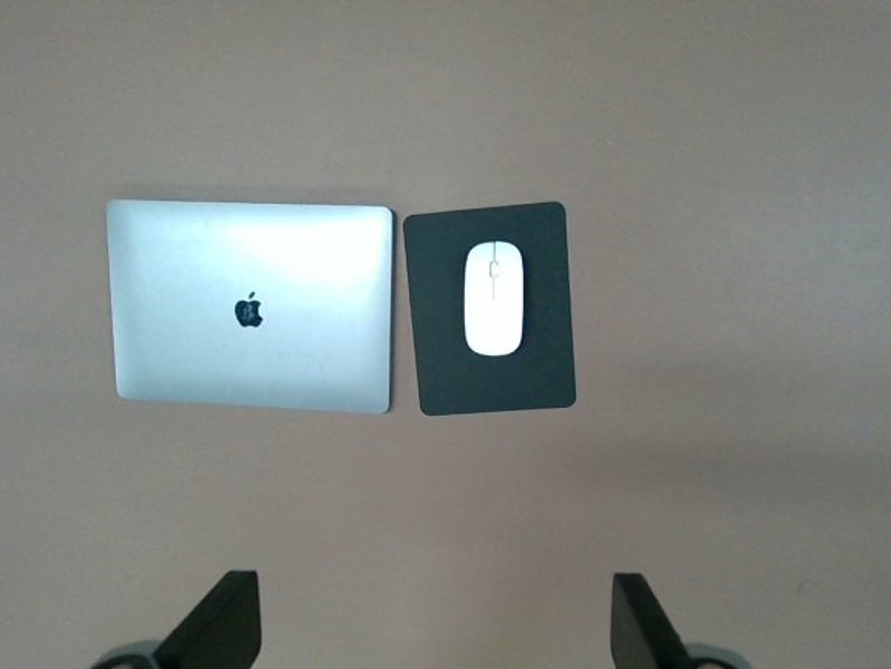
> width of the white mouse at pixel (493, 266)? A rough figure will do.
6 cm.
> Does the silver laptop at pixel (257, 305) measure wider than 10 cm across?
Yes.
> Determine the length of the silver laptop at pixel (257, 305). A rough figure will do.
31 cm.
